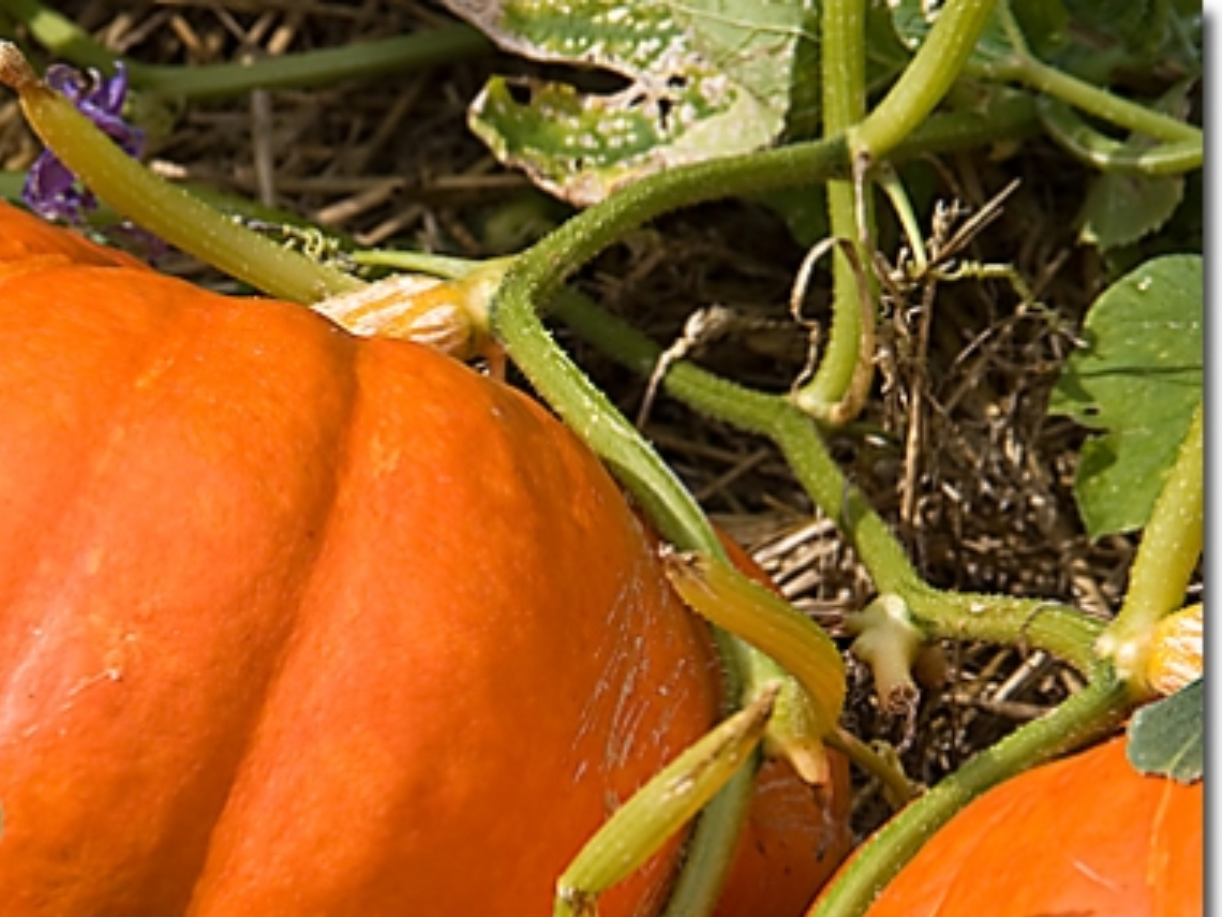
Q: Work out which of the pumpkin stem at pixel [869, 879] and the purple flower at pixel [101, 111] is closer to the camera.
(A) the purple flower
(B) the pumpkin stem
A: B
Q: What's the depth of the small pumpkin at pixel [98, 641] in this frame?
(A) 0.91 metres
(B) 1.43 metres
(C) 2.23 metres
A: A
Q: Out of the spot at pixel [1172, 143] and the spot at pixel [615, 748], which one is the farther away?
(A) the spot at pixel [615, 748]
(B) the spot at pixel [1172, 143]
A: B
